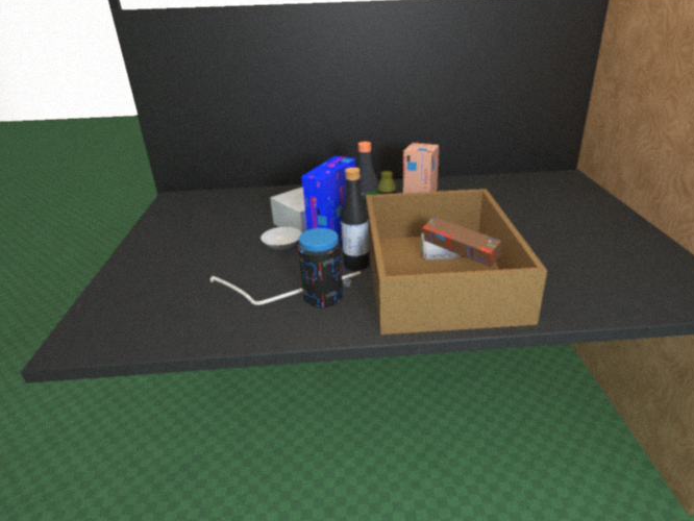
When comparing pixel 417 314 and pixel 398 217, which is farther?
pixel 398 217

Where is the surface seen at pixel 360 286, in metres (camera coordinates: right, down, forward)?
(0.029, 0.056, 1.077)

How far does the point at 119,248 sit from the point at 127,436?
0.616 meters

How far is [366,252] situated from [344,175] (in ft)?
0.650

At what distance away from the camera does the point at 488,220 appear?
1171 mm

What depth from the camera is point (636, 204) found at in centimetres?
133.6

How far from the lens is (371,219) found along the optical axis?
1091 mm

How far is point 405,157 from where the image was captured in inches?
49.01

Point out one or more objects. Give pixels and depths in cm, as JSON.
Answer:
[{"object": "bottle", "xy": [354, 224], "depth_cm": 107.7}, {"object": "bowl", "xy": [281, 238], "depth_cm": 128.7}, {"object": "box", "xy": [463, 241], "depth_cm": 102.8}]

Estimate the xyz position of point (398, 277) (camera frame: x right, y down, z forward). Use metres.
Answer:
(0.092, 0.031, 0.871)

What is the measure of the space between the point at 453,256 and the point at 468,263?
3.9cm

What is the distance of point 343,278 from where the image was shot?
43.35 inches

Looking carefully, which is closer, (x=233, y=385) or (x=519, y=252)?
(x=519, y=252)

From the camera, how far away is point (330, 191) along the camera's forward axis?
44.51 inches

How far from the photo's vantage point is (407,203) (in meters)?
1.216

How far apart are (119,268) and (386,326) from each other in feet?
2.252

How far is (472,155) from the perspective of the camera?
1.630m

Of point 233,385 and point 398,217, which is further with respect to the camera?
point 233,385
